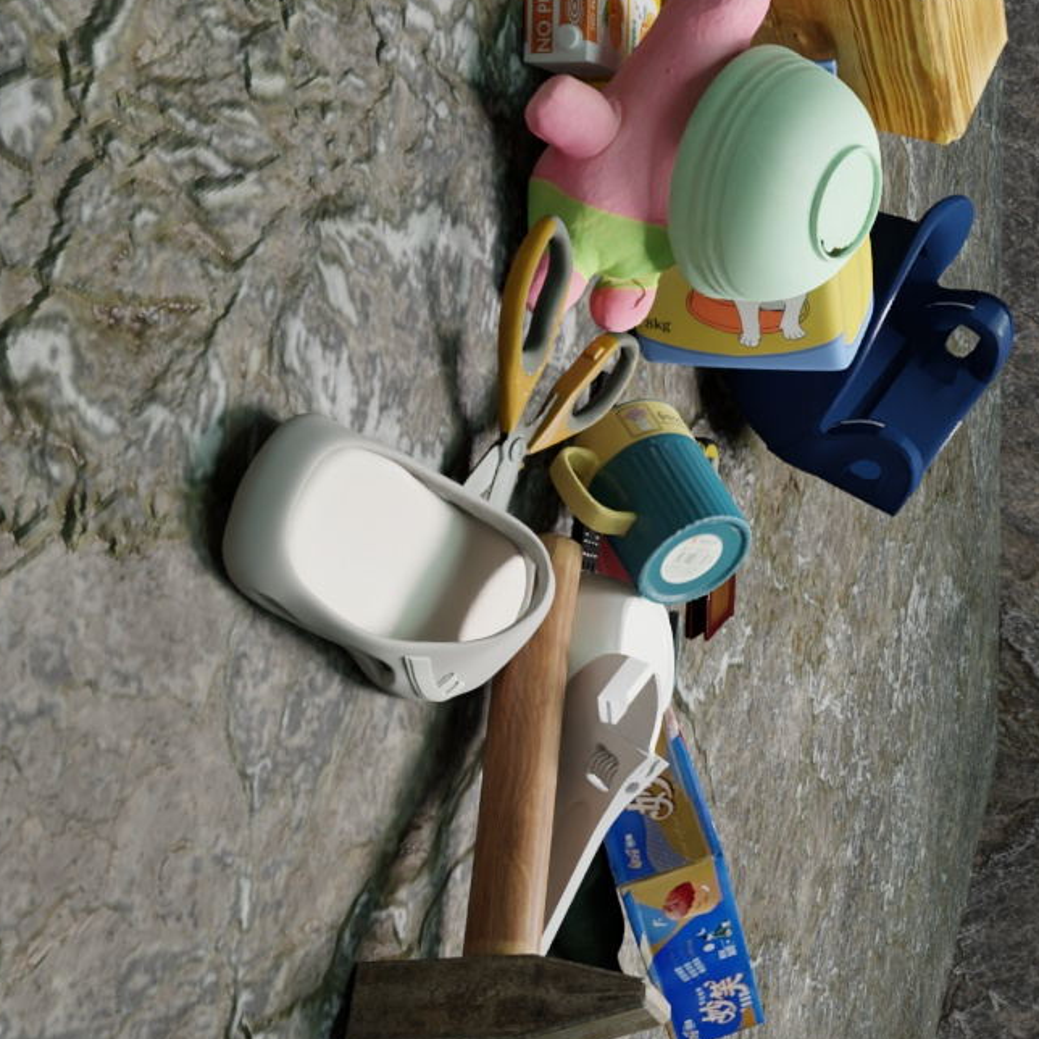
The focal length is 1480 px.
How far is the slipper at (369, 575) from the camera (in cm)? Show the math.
Edge pixels: (247, 467), (519, 650)
Physical size across the view ≈ 15.7 cm
Size in pixels = sqrt((519 - 247)^2 + (650 - 467)^2) = 328 px
Distance from the camera = focal length * physical size / size in pixels = 1480 * 15.7 / 328 = 70.8 cm
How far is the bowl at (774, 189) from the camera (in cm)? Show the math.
Edge pixels: (774, 44), (774, 302)
Physical size across the view ≈ 14.9 cm
Size in pixels = 302 - 44 = 258 px
Distance from the camera = focal length * physical size / size in pixels = 1480 * 14.9 / 258 = 85.5 cm
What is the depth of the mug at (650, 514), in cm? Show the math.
Edge pixels: (593, 424), (726, 582)
Physical size across the view ≈ 12.8 cm
Size in pixels = sqrt((726 - 593)^2 + (582 - 424)^2) = 207 px
Distance from the camera = focal length * physical size / size in pixels = 1480 * 12.8 / 207 = 91.5 cm
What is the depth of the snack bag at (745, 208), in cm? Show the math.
Edge pixels: (759, 45), (761, 371)
Physical size across the view ≈ 21.9 cm
Size in pixels = sqrt((761 - 759)^2 + (371 - 45)^2) = 326 px
Distance from the camera = focal length * physical size / size in pixels = 1480 * 21.9 / 326 = 99.4 cm
